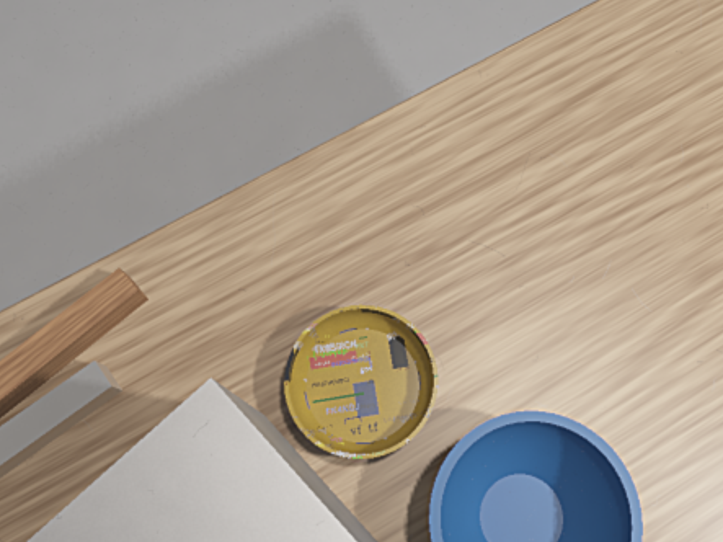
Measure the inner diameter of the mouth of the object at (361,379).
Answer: 0.06 metres
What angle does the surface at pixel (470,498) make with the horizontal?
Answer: 51°
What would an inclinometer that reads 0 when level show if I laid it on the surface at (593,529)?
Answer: 56°
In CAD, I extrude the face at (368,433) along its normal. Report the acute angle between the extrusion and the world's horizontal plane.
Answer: 88°
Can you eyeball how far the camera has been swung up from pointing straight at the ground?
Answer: 16°
